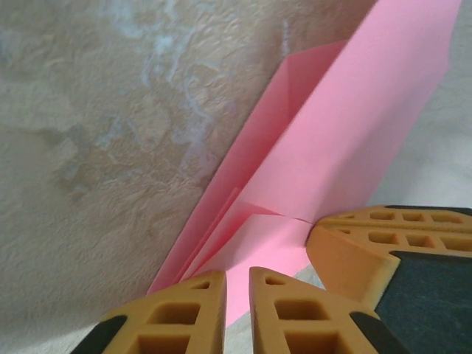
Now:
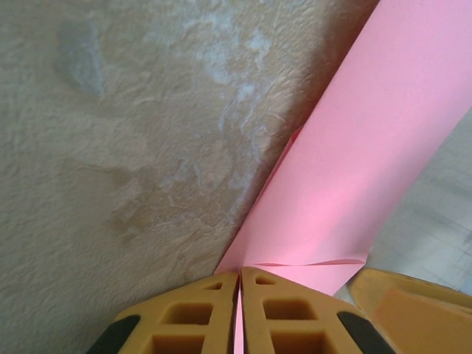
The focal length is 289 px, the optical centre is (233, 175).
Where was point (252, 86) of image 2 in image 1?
[169, 37]
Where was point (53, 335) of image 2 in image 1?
[28, 290]
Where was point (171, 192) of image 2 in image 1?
[110, 150]
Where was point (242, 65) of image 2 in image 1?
[151, 17]
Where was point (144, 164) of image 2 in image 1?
[73, 123]
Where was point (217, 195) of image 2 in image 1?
[161, 151]
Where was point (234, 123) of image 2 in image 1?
[159, 77]
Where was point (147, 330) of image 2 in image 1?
on the gripper
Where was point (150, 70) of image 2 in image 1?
[52, 32]
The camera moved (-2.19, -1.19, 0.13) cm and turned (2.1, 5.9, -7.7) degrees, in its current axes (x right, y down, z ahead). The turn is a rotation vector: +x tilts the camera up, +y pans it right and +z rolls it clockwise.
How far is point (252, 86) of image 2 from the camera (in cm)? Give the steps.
Match in image 1: (169, 37)
Lens distortion: small
With the camera's turn undone = (169, 37) rotated by (-2.1, -5.9, 7.7) degrees = (157, 37)
Shift in x = 157 - 252 = -95 px
Pixels from centre = 157 - 233 = -76 px
Depth = (focal length * move right - pixels from centre * move ahead) / shift = (289 * (-2.19) - (-76) * 0.13) / (-95) = (-632.91 - (-9.88)) / (-95) = -623.03 / (-95) = 6.6 cm
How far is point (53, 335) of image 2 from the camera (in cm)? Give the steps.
Match in image 1: (28, 290)
Lens distortion: small
With the camera's turn undone = (28, 290) rotated by (-2.1, -5.9, 7.7) degrees = (-40, 279)
Shift in x = -40 - 53 = -93 px
Pixels from centre = -40 - 233 = -273 px
Depth = (focal length * move right - pixels from centre * move ahead) / shift = (289 * (-2.19) - (-273) * 0.13) / (-93) = (-632.91 - (-35.49)) / (-93) = -597.42 / (-93) = 6.4 cm
